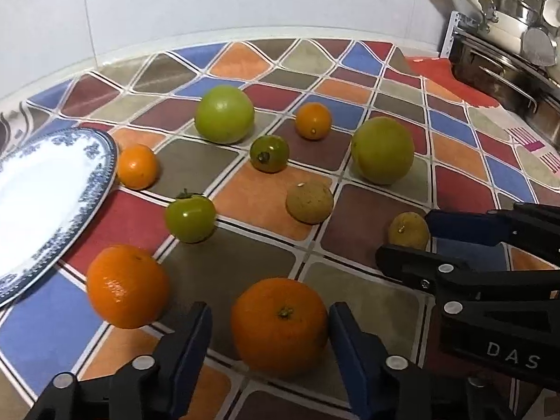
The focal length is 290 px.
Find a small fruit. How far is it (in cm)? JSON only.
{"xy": [279, 319], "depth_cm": 10.3}
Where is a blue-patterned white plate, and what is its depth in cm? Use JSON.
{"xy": [33, 203], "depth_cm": 18.1}
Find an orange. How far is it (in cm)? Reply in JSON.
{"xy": [126, 283], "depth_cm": 10.9}
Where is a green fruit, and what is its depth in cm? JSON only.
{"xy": [224, 115], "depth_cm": 20.6}
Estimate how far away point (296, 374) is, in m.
0.12
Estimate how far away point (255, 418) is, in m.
0.11
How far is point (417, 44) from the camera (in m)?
0.48
